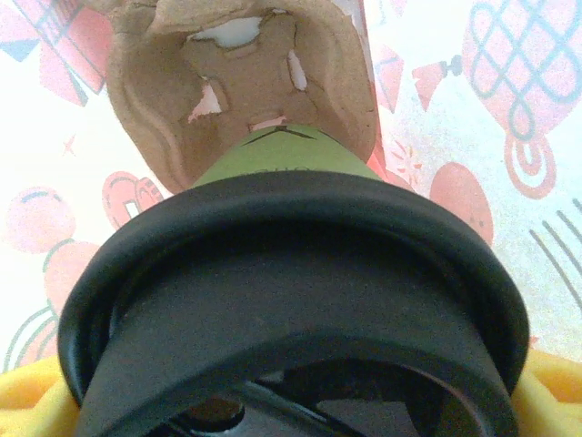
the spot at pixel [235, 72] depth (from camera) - 6.4 in
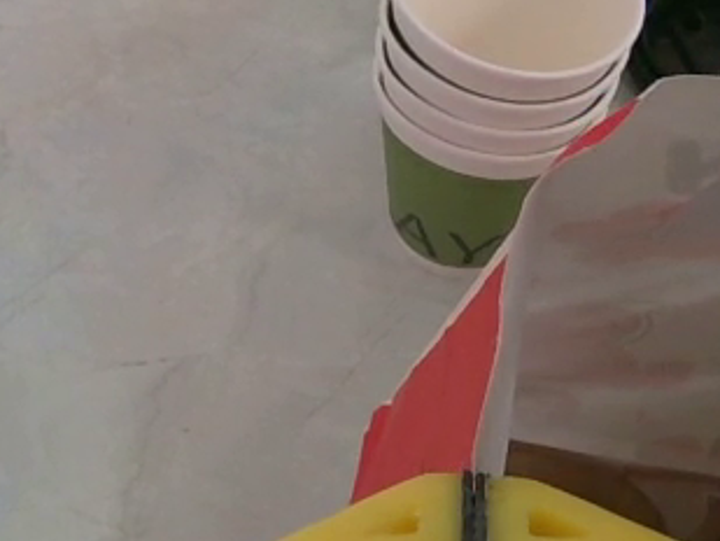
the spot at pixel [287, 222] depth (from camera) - 16.9 in
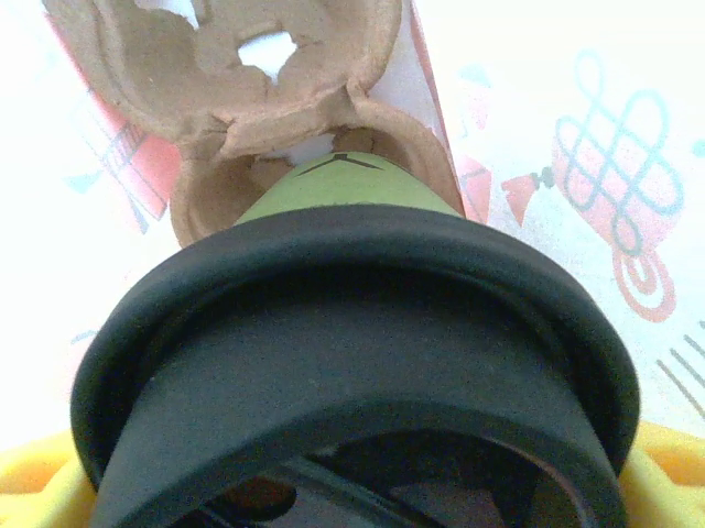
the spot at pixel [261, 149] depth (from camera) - 6.8 in
